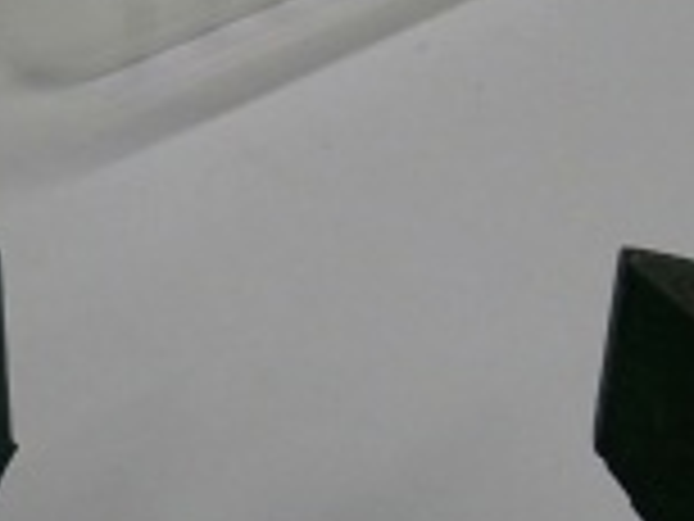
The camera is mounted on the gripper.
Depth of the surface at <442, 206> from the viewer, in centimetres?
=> 24.0 cm
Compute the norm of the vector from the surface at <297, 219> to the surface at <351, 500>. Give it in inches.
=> 2.9 in
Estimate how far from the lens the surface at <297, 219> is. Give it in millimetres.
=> 230 mm
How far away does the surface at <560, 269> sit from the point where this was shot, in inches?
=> 9.1 in
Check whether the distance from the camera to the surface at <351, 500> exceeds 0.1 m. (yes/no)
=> yes
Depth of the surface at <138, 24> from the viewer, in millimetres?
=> 257 mm
